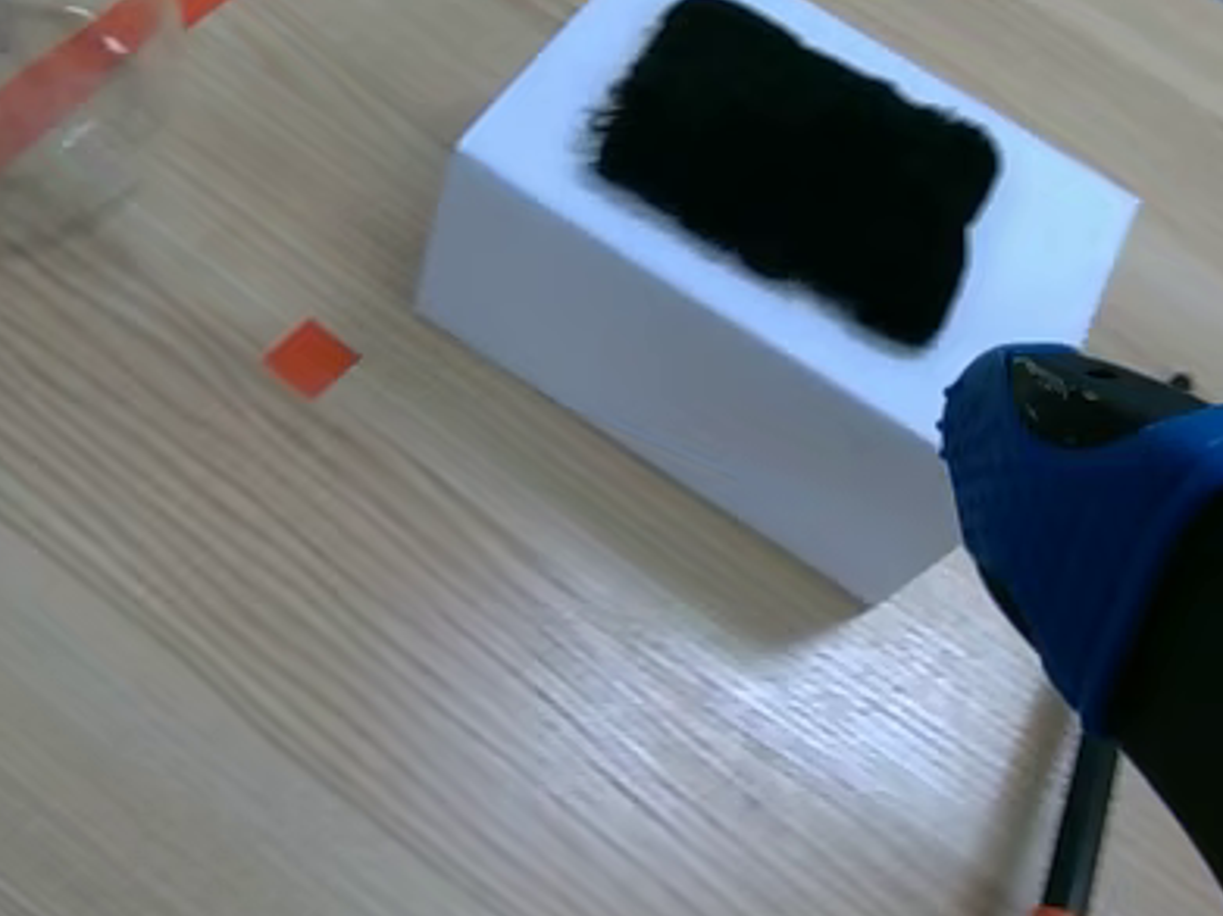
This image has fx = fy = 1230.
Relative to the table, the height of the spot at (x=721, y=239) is 8cm.
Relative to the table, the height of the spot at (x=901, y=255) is 9cm.
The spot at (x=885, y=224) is 9cm above the table.
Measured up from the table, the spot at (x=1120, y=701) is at 22cm.
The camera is 31cm above the table.
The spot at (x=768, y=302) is 8cm above the table.
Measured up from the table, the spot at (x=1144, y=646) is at 23cm.
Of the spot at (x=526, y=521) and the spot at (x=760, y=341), the spot at (x=526, y=521) is lower.
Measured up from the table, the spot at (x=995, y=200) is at 9cm.
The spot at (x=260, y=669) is 0cm above the table.
